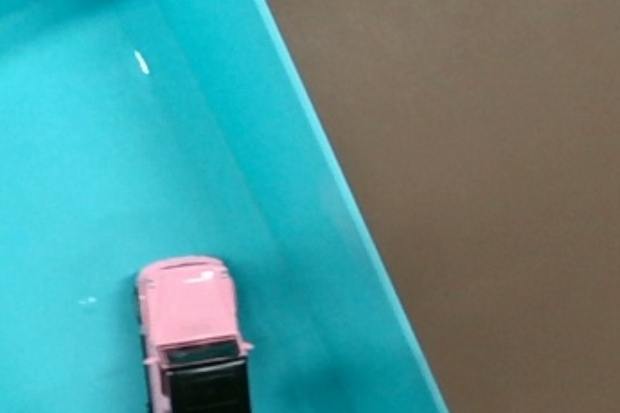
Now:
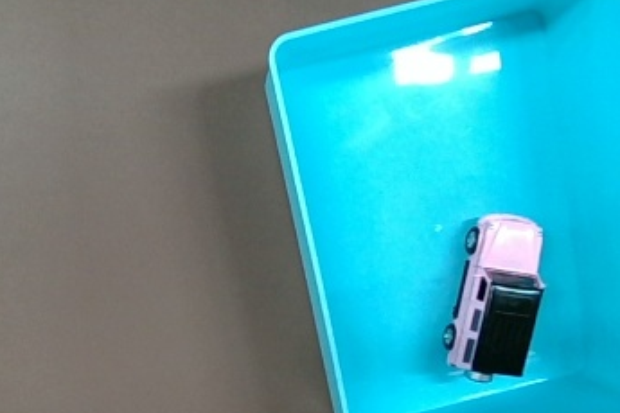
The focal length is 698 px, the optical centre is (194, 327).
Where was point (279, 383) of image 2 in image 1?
out of view
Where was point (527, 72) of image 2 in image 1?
[145, 50]
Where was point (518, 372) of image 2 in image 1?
out of view
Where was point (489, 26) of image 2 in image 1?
out of view
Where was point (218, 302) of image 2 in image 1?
out of view
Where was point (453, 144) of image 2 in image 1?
[71, 177]
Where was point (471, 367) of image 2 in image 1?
out of view
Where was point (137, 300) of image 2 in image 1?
out of view
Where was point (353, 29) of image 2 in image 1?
out of view
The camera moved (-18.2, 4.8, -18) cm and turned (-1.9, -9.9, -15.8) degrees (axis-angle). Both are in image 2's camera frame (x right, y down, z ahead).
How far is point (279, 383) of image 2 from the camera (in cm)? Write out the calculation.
Same point in image 1: out of view, so can't triangulate
Depth by eye ≈ 58.7 cm
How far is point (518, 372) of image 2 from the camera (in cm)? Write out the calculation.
Same point in image 1: out of view, so can't triangulate
Depth by eye ≈ 53.8 cm
